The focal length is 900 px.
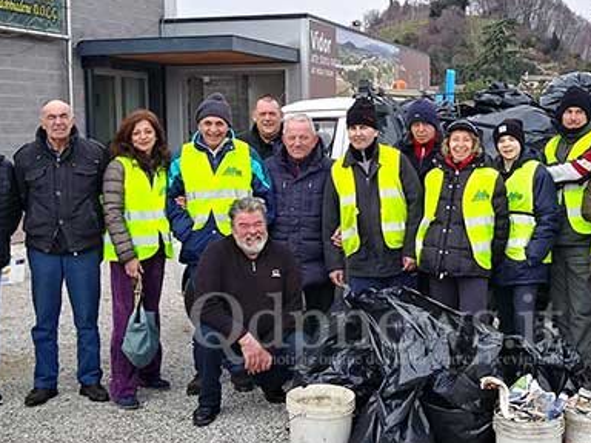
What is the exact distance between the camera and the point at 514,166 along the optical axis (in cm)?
494

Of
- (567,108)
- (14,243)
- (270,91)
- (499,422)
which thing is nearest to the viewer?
(499,422)

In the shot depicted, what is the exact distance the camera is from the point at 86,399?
558 cm

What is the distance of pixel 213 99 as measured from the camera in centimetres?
563

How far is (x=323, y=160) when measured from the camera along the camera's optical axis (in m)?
5.54

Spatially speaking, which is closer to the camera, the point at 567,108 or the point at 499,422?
the point at 499,422

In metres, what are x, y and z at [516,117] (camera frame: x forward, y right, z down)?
(6.12, 1.53, -0.72)

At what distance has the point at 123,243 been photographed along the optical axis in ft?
17.3

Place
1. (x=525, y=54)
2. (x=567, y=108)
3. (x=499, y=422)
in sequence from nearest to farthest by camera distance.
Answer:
(x=499, y=422), (x=567, y=108), (x=525, y=54)

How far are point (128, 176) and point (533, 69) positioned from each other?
5853 cm

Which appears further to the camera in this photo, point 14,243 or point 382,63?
point 382,63

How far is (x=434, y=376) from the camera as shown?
4.27 m

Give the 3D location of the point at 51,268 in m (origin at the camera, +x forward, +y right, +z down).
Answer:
(5.38, -1.41, 0.27)

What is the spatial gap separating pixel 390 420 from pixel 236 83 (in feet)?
46.5

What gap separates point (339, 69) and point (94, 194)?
14375 mm

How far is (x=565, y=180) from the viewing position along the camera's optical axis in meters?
4.90

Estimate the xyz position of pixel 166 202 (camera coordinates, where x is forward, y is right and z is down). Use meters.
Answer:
(5.49, -0.77, -0.12)

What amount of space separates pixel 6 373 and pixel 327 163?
2.61 meters

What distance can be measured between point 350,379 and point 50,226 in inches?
78.4

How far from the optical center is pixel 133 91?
55.3 feet

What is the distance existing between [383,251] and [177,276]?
5068 millimetres

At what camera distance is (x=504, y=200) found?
4.87 meters
